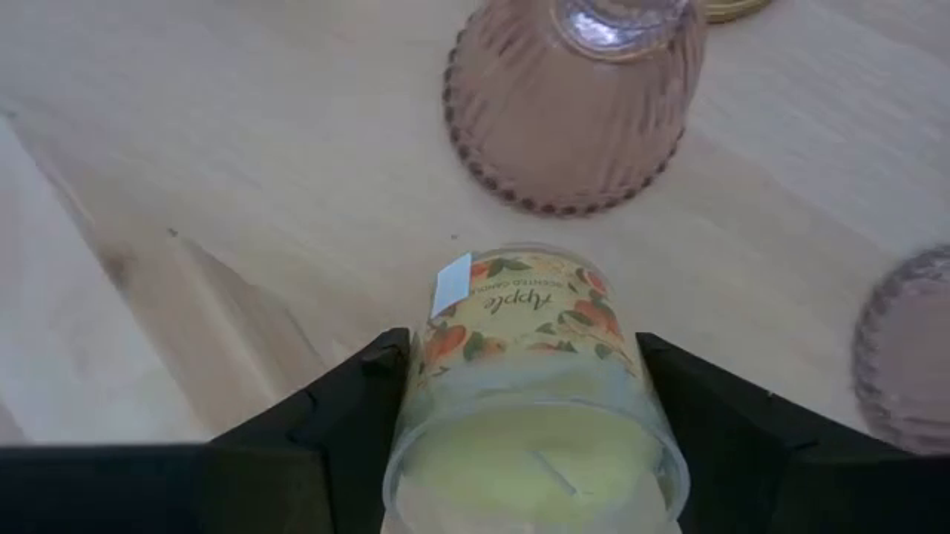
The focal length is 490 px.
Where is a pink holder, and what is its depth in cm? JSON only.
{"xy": [576, 98], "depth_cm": 11.3}
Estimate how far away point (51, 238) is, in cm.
28.6
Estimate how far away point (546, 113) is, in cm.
11.9
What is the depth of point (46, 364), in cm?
28.1
